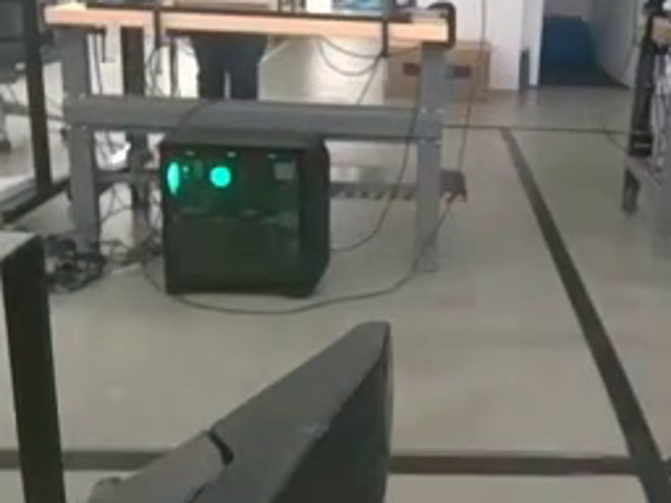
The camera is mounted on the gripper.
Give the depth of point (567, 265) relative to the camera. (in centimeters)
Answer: approx. 290.3 centimeters
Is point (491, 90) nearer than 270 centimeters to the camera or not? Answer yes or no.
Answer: no
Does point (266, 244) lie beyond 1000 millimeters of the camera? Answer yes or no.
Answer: yes
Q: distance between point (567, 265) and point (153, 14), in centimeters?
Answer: approx. 156.7 centimeters
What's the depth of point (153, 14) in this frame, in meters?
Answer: approx. 2.590 meters
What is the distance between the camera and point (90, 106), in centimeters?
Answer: approx. 267.8 centimeters
